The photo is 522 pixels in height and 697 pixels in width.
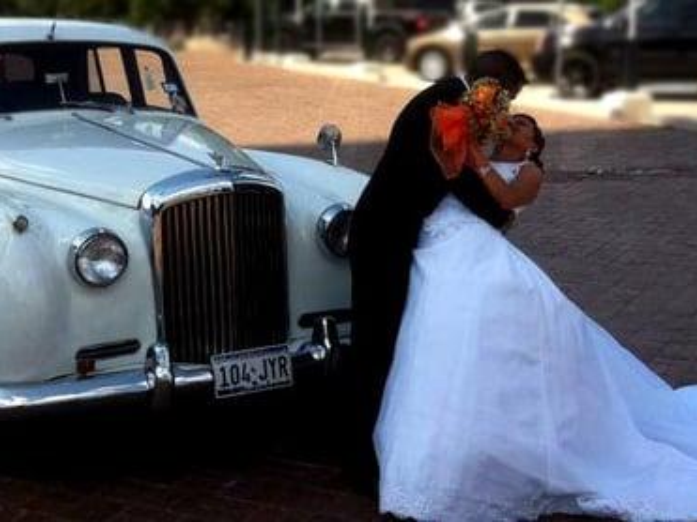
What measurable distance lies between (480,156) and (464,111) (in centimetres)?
18

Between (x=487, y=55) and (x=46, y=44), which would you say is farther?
(x=46, y=44)

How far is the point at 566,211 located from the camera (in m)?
9.65

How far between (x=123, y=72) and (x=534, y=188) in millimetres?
2562

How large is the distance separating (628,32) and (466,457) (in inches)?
597

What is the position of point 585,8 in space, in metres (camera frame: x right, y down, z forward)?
(5.17, -5.52, 26.95)

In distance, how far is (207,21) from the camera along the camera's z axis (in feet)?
113

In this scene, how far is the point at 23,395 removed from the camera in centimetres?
410

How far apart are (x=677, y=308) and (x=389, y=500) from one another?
10.6 ft

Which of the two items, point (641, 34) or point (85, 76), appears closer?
point (85, 76)

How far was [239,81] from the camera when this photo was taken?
16.3 m

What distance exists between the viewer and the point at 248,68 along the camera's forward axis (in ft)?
61.7

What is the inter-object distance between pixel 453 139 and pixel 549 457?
3.64 ft

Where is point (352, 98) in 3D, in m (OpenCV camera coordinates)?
(0.05, -2.00, 15.23)

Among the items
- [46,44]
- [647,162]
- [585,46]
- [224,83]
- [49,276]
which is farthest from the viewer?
[585,46]

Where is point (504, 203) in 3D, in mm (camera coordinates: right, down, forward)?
(540, -199, 4277)

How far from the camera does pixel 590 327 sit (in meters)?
4.59

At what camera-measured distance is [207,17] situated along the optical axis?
3438cm

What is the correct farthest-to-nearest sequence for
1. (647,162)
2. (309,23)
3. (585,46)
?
(309,23) → (585,46) → (647,162)

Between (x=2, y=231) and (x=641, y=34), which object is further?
(x=641, y=34)

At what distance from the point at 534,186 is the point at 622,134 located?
10.5 m

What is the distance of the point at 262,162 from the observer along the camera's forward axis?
5481mm

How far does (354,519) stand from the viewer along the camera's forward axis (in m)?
4.17
